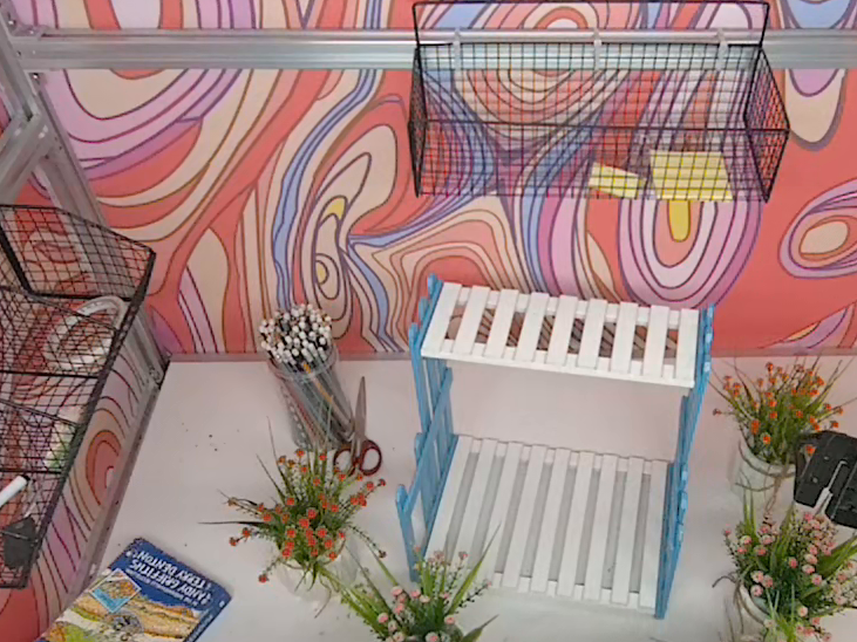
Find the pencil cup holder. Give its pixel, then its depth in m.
(296, 340), 0.986 m
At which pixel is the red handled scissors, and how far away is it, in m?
(362, 456), 1.111 m
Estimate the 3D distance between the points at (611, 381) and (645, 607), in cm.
27.9
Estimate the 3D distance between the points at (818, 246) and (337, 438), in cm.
68.2
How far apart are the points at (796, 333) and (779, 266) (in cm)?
13.2
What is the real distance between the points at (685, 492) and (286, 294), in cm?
61.2
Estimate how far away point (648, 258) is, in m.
1.155
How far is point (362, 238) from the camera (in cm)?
111.9
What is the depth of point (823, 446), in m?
0.683
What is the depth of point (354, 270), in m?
1.157
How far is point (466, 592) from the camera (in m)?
0.868
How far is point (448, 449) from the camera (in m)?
1.104
